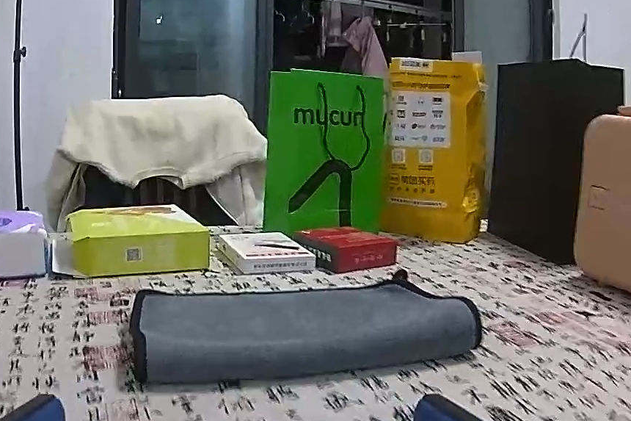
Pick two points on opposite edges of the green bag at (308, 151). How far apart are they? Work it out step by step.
True span ≈ 18.7 cm
Endpoints: (267, 150), (382, 155)
Span in the image = √((382 - 267)² + (155 - 150)²) = 115 px
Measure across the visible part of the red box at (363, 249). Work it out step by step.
True span ≈ 12.2 cm
Endpoints: (309, 249), (396, 249)
Span in the image = 396 - 309 = 87 px
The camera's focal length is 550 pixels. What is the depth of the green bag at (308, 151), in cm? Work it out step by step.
Depth = focal length × true span / span in the image = 550 × 18.7 / 115 = 89.4 cm
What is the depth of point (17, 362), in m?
0.423
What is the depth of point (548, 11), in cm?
252.9
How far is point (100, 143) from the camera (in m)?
1.522
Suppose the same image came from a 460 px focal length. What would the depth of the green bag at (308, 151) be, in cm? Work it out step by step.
Depth = focal length × true span / span in the image = 460 × 18.7 / 115 = 74.8 cm
